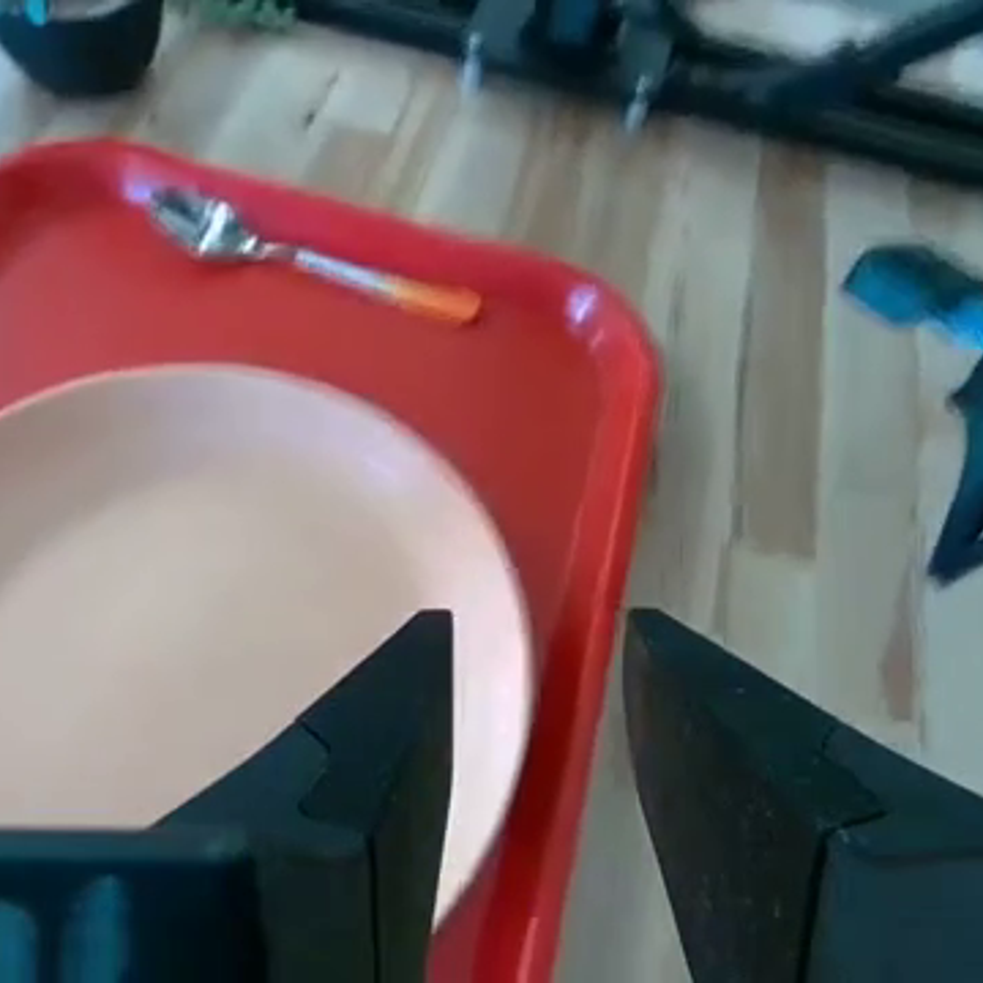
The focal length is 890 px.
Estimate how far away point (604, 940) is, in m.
0.307
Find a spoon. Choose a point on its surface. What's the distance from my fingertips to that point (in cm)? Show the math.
Where the fingertips would meet: at (549, 654), depth ≈ 11.0 cm
Spoon: at (203, 222), depth ≈ 45.2 cm
Ahead = object depth - fingertip depth = 45.2 - 11.0 = 34.2 cm
Right of the fingertips ≈ -14.5 cm
Down from the fingertips ≈ -16.1 cm
Straight-line distance = √(ahead² + right² + down²) = √(34.2² + (-14.5)² + (-16.1)²) = 40.5 cm
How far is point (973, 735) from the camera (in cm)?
36.3
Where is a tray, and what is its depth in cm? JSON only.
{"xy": [39, 290], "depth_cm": 43.2}
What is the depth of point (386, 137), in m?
0.523
